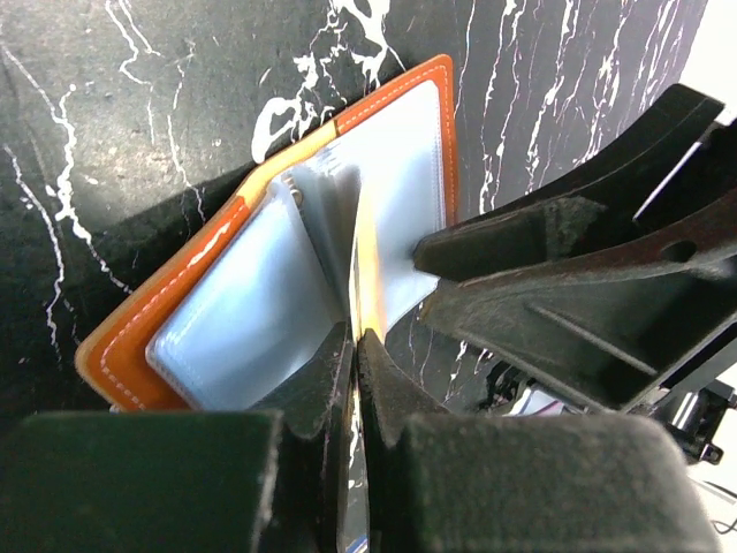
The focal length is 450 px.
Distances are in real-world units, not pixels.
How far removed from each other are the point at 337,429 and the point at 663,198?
0.159 metres

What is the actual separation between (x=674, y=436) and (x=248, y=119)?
0.385 meters

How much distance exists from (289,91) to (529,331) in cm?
11.3

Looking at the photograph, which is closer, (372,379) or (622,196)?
(372,379)

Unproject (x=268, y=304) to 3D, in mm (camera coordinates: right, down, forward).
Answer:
(-26, 7, 130)

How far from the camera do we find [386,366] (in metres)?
0.106

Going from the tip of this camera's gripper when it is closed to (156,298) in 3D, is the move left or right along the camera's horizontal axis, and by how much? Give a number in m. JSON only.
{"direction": "left", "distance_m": 0.045}

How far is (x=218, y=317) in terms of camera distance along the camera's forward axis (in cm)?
11.5

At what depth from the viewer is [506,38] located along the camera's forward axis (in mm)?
204

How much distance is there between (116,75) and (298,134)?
5.4 centimetres

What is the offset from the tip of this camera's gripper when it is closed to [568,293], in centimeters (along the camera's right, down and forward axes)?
(7.2, -1.4, 0.2)

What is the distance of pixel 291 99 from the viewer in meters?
0.133

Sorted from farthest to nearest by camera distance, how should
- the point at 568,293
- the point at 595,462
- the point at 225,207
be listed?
1. the point at 568,293
2. the point at 225,207
3. the point at 595,462

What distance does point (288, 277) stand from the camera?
0.439 ft

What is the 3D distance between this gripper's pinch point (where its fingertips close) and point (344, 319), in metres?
0.014

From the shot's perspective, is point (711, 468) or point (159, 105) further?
point (711, 468)

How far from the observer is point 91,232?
0.106 metres

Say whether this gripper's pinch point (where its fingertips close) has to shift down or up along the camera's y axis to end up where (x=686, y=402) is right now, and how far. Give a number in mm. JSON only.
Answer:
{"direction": "down", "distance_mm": 77}

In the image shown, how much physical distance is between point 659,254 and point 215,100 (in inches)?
5.27

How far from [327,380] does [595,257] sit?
0.101m

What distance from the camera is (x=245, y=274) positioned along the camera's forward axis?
119 millimetres

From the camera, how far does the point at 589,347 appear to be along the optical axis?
16.4 centimetres

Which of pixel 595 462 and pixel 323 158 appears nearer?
pixel 595 462

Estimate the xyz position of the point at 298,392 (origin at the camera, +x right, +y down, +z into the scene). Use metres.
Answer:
(-0.012, 0.022, 0.089)

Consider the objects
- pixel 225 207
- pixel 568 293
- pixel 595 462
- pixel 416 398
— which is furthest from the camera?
pixel 568 293

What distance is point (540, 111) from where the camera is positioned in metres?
0.258

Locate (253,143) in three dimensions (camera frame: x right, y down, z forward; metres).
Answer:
(-0.030, -0.039, 0.129)
